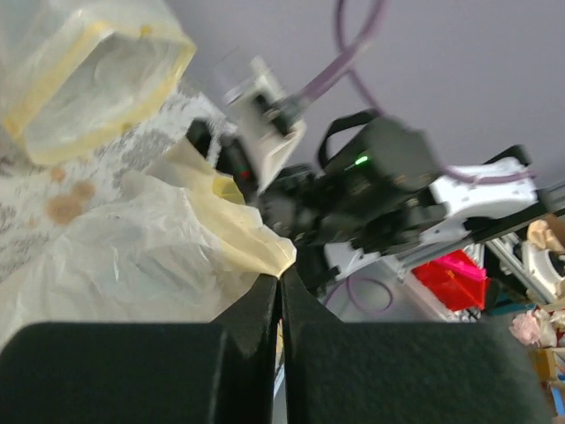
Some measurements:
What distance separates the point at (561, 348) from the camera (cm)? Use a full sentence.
The point at (561, 348) is at a depth of 248.5 cm.
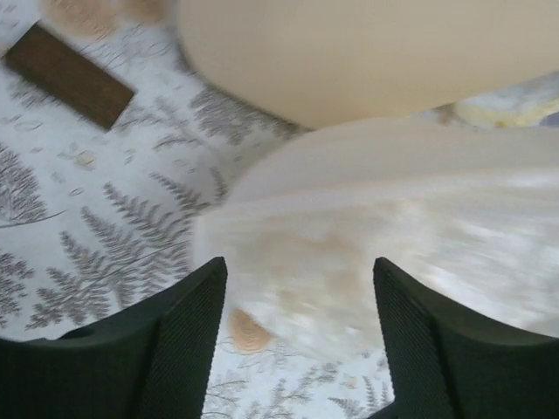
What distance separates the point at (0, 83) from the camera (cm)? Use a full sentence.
The point at (0, 83) is at a depth of 21.6 cm.
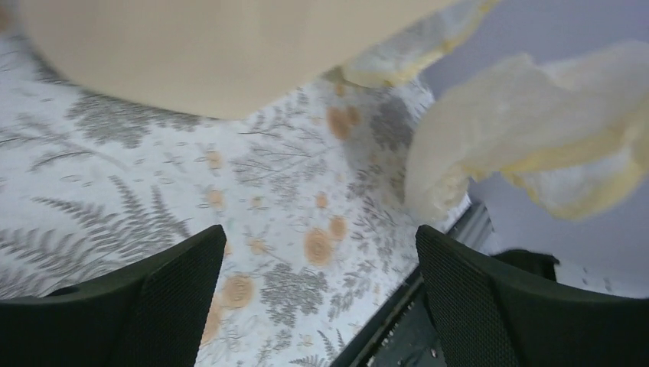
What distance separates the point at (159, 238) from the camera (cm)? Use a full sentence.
The point at (159, 238) is at a depth of 24.0 cm.
